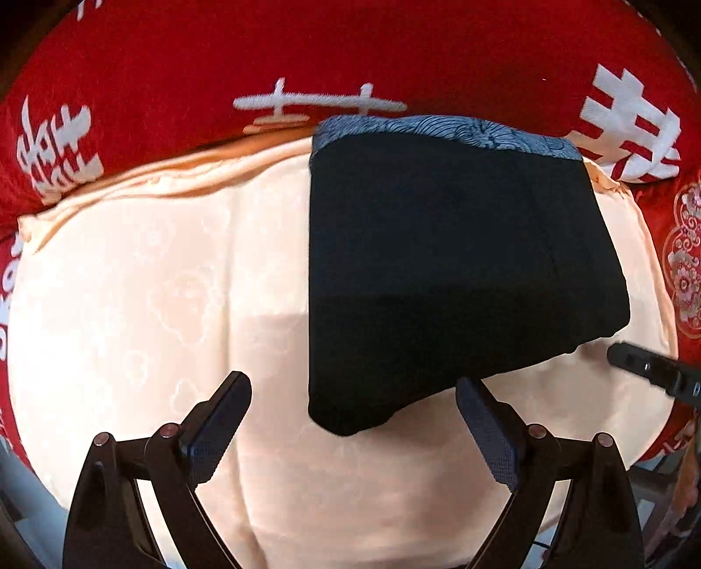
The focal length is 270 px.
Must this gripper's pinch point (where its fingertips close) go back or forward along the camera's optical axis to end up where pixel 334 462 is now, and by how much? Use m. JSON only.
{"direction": "forward", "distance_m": 0.050}

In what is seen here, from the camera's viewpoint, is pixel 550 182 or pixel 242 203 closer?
pixel 550 182

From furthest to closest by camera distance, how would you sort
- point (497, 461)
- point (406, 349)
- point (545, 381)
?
point (545, 381)
point (406, 349)
point (497, 461)

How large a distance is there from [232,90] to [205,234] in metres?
0.136

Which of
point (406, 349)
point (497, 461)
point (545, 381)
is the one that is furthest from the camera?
point (545, 381)

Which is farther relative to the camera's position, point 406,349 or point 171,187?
point 171,187

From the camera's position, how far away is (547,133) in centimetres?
20.5

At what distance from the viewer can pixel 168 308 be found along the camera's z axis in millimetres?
202

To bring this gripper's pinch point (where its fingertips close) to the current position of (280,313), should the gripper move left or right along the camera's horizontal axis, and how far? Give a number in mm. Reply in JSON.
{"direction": "left", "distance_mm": 57}

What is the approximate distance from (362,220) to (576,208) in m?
0.187

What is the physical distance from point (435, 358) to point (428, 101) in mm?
214

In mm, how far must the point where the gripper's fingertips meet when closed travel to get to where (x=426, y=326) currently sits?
45

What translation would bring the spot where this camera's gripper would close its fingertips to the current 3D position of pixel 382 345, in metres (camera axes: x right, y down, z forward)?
(0.015, -0.010, 0.006)

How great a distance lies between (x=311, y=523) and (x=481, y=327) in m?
0.209

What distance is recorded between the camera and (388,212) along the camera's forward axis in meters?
0.149

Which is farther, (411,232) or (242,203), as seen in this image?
(242,203)

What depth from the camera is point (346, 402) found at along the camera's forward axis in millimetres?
136

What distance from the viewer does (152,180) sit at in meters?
0.210

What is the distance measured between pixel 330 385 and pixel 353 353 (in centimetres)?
2.2

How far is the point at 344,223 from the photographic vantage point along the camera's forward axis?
152 millimetres

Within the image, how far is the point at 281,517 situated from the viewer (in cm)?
17.2

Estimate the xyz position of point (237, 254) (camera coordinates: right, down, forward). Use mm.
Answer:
(-103, -39, 224)

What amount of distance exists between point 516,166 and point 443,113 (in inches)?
3.54

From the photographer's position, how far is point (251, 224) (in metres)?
0.229

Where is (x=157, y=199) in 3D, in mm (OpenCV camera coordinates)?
(-208, -105, 219)

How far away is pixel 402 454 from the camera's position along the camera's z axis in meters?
0.178

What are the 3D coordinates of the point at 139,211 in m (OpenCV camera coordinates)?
(-0.229, -0.093, 0.213)
